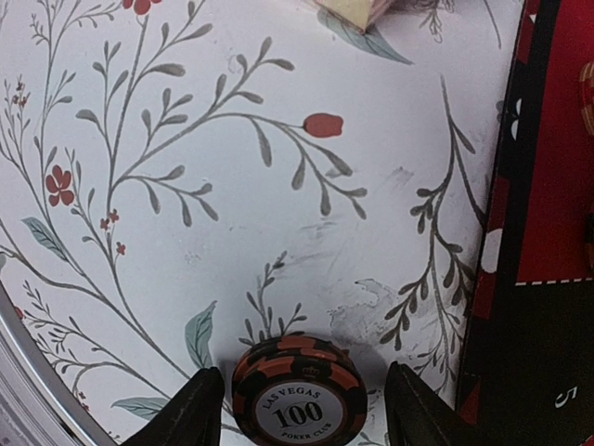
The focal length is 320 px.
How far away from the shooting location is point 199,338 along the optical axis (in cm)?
9.7

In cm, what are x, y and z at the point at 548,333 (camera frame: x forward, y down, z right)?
(8.8, 4.2, 9.4)

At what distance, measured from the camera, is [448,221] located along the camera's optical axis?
0.09 metres

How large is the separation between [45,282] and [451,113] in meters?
0.16

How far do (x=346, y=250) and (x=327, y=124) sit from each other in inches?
1.43

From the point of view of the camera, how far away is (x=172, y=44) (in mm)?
86

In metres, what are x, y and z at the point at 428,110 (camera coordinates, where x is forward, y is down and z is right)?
(0.084, -0.033, 0.038)

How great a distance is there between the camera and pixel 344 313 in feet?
0.30

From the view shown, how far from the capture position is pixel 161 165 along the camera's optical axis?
0.297 ft

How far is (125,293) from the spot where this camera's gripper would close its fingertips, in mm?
67

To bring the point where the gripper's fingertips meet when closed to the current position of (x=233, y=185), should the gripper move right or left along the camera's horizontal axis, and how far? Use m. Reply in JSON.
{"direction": "left", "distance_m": 0.020}

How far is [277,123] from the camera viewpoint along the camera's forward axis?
0.09 meters

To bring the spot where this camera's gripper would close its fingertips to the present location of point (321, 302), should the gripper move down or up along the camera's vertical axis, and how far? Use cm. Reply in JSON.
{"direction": "up", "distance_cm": 2.8}

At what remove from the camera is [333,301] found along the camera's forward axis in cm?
9.3

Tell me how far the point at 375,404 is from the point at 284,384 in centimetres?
4.1

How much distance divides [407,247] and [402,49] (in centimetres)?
6.0

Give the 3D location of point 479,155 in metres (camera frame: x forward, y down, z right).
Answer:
(0.085, -0.020, 0.055)

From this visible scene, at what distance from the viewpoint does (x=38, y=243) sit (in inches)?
3.80

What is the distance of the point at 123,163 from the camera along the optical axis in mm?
91

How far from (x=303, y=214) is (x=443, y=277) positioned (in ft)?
0.16

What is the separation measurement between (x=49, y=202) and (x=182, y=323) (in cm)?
6.9

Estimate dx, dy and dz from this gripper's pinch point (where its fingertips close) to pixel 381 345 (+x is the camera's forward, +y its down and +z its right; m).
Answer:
(0.000, -0.013, 0.025)
